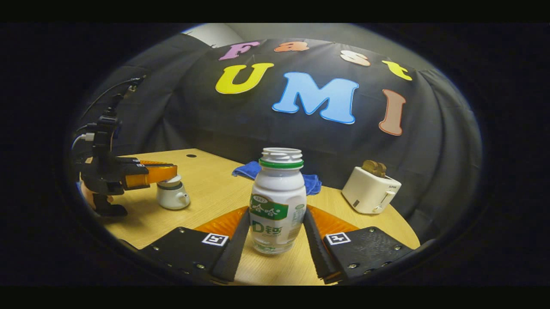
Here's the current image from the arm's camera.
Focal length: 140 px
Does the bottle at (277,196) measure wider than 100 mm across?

No.

